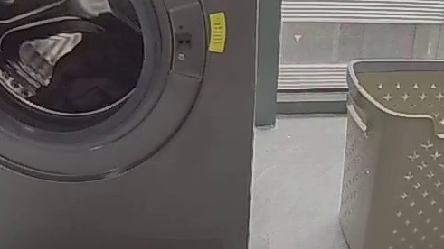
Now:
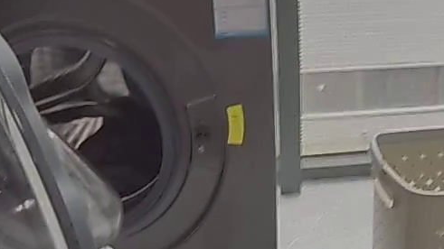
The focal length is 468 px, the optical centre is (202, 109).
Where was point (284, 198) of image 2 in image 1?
[259, 128]
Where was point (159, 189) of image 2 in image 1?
[137, 97]
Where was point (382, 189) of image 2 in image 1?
[356, 114]
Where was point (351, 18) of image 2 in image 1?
out of view
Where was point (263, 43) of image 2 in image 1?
out of view
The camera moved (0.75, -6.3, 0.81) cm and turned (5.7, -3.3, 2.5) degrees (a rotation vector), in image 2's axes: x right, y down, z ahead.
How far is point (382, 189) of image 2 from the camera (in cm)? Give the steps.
Same point in image 1: (356, 114)
Lens distortion: too large to triangulate
Estimated depth ~ 77.0 cm
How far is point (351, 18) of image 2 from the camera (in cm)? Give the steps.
Same point in image 1: out of view, so can't triangulate
Estimated depth ~ 130.3 cm
